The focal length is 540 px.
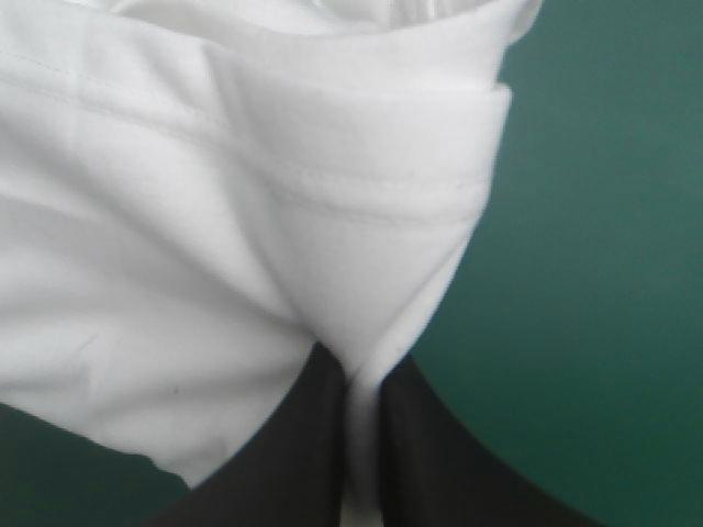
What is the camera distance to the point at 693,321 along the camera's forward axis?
220 mm

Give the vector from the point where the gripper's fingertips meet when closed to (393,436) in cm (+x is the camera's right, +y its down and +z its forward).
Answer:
(0.5, -0.2, -3.9)

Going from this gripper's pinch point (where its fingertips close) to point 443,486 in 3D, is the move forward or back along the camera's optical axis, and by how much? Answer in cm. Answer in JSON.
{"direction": "back", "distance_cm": 5.5}

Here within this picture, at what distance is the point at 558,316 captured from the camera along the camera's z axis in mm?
221

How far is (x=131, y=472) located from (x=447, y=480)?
20.8 cm

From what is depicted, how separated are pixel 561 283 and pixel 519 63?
0.088m

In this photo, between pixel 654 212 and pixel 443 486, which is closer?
pixel 443 486

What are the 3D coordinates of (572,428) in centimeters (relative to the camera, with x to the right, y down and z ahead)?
(9.3, 8.0, 22.8)

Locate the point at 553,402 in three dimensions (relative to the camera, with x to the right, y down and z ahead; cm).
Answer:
(8.4, 6.8, 22.6)

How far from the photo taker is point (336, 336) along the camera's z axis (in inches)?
4.79

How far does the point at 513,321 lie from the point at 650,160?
0.081 m

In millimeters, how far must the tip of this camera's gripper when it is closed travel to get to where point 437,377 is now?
112

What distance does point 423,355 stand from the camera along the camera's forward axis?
0.737 ft

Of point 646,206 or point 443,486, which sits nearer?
point 443,486

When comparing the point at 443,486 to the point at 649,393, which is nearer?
the point at 443,486

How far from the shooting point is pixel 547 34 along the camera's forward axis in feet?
0.673

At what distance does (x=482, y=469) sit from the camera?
72 mm

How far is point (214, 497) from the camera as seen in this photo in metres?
0.065

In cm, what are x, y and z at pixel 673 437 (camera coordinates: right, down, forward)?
(13.5, 8.3, 22.8)

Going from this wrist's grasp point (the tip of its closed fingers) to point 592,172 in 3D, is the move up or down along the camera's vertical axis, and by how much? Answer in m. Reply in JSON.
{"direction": "up", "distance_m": 0.057}

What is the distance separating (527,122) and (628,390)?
11.8 centimetres

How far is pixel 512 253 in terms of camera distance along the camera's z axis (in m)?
0.217

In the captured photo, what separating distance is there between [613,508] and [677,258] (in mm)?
110

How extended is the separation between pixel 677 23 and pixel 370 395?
188 millimetres

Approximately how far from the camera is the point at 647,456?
0.229 meters
